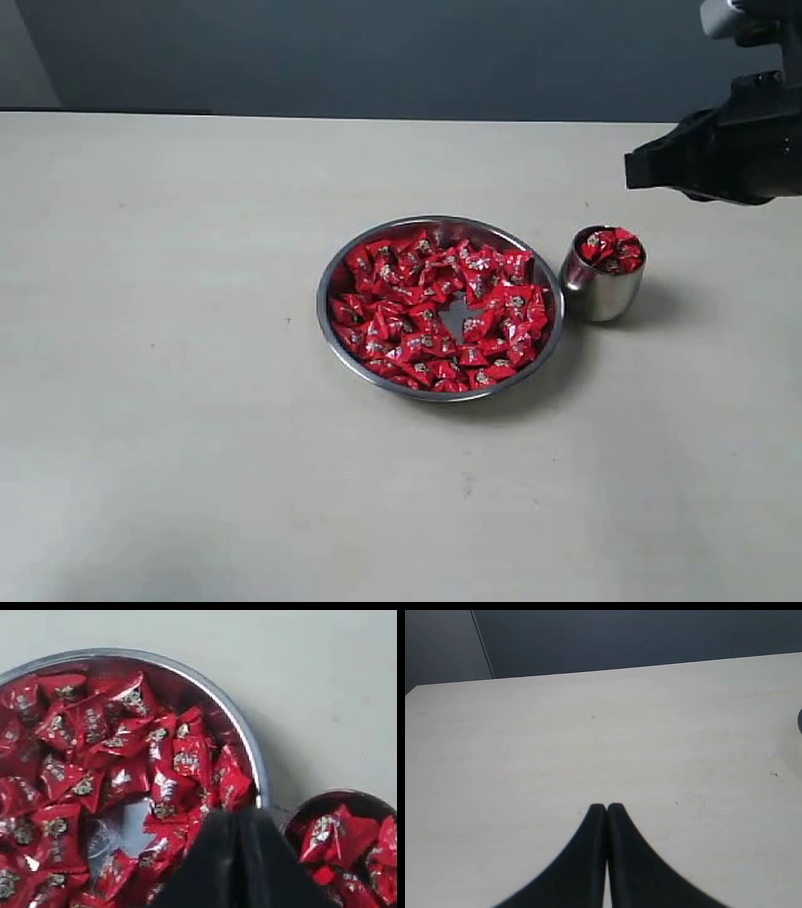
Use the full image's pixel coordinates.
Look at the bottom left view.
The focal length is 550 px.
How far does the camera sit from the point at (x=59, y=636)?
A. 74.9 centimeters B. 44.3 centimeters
B.
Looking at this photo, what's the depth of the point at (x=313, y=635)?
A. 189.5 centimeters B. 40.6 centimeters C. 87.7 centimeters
B.
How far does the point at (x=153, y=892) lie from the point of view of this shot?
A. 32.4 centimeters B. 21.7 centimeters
A.
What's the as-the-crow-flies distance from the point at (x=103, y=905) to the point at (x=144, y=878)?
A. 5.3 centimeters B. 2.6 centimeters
B.
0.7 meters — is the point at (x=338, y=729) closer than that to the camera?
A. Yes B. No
A.
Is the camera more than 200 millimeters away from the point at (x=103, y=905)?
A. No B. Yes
B.
